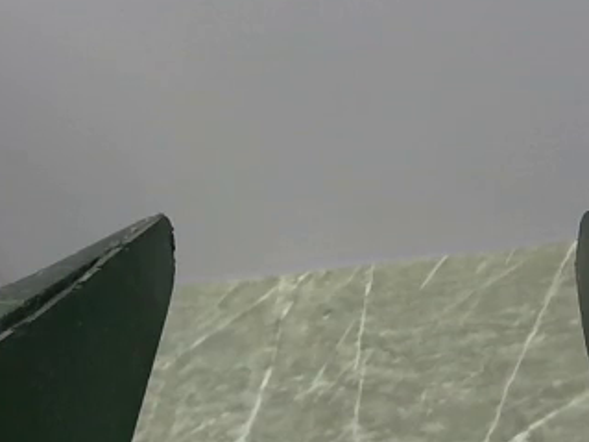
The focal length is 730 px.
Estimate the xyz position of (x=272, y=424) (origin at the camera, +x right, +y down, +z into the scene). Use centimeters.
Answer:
(-1.8, 19.0, 71.5)

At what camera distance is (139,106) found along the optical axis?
0.892m

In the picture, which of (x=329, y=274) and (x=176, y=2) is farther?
(x=329, y=274)

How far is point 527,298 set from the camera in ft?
2.371

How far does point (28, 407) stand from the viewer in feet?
0.332

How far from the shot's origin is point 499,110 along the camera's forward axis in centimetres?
73.1

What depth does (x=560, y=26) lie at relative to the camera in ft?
2.173

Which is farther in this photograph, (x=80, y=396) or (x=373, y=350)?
(x=373, y=350)

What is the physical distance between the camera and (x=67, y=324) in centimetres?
11.0

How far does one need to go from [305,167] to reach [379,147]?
9.7 cm

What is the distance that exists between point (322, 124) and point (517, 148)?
22.0 cm

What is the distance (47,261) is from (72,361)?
3.397ft

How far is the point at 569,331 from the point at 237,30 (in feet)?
1.520

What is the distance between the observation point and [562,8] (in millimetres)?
652

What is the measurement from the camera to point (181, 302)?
3.188 feet

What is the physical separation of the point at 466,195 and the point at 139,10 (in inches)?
16.51

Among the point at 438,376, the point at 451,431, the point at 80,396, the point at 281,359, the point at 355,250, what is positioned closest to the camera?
the point at 80,396

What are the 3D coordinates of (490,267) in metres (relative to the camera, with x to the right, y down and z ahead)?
(0.216, 0.051, 0.788)

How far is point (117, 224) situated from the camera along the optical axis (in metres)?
1.010

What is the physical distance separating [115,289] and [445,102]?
0.662m

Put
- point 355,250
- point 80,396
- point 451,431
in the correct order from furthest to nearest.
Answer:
point 355,250
point 451,431
point 80,396

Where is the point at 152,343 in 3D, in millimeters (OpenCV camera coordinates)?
(-27, 23, 147)

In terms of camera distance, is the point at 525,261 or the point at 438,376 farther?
the point at 525,261
